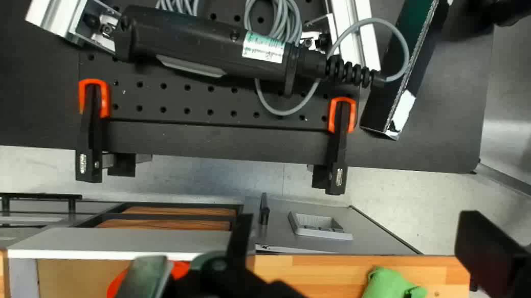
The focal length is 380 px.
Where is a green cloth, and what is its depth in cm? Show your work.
Position in the image: (390, 292)
Opposite edges: (366, 286), (423, 288)
Span in pixels = √((423 - 366)² + (288 - 286)²) = 57 px
Real span ≈ 9.5 cm
Depth = focal length × real span / span in pixels = 380 × 9.5 / 57 = 63.3 cm
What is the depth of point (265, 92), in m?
0.430
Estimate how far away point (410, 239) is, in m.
1.227
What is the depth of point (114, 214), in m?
0.979
